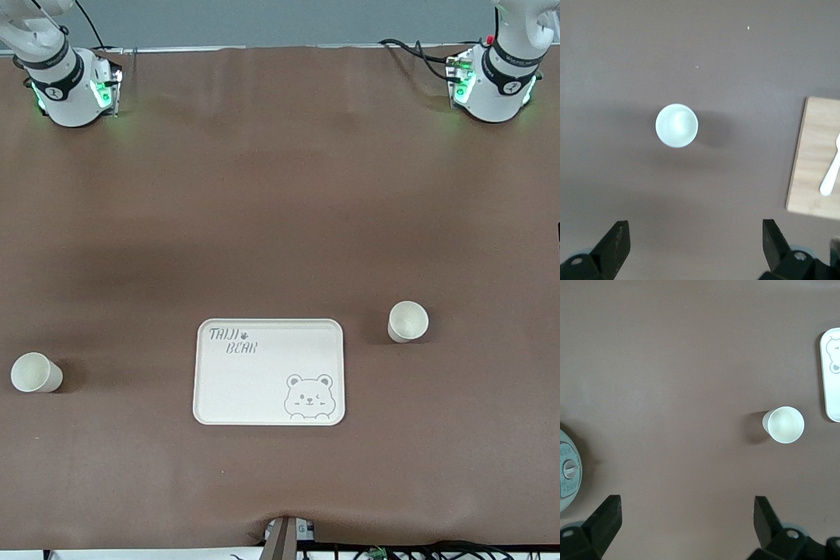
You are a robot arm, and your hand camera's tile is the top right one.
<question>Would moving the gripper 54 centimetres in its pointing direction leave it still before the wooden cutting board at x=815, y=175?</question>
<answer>Nope.</answer>
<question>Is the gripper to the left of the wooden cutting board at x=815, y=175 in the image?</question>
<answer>Yep.</answer>
